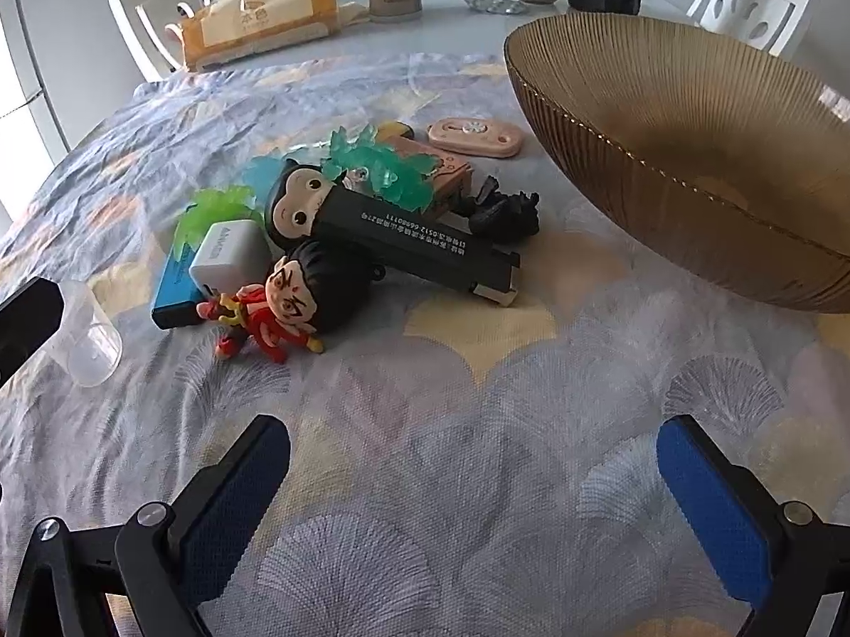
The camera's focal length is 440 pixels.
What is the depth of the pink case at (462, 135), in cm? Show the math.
Actual size ≈ 5.8 cm
Edge pixels: (426, 131), (523, 142)
Apparent size = √((523 - 426)² + (142 - 131)²) = 98 px
Depth = focal length × actual size / apparent size = 440 × 5.8 / 98 = 26.0 cm
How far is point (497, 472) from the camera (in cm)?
13.0
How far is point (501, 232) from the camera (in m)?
0.181
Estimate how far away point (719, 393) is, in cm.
14.5
